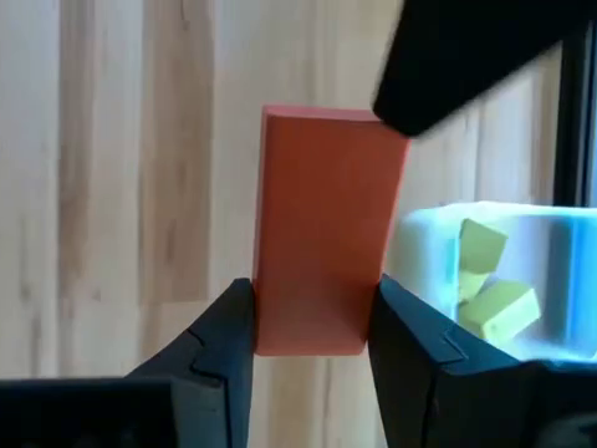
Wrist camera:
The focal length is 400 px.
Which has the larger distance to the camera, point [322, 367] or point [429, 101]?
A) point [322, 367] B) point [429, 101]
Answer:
A
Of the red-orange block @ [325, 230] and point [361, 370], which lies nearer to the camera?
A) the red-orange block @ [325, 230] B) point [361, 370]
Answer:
A
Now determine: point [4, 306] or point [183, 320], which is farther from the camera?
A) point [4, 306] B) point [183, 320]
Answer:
B
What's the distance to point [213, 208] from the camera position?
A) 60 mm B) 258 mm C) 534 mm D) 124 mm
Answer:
B
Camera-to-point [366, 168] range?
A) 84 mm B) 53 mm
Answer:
A
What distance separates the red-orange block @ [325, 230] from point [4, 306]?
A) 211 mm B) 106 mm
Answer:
A
